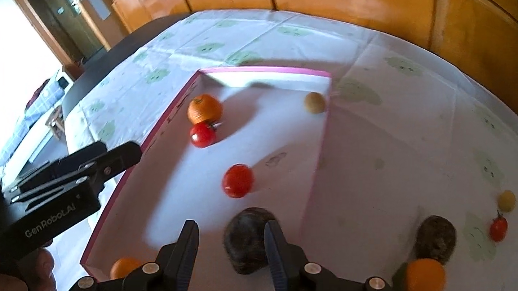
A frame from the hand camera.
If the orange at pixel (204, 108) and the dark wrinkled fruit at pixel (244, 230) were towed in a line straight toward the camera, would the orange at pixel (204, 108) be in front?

No

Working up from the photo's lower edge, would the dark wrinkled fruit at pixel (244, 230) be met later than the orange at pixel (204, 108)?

No

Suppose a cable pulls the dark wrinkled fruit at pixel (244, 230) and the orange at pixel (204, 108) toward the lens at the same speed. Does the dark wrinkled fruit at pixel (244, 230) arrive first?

Yes

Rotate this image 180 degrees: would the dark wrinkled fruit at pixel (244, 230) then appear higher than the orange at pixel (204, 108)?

Yes

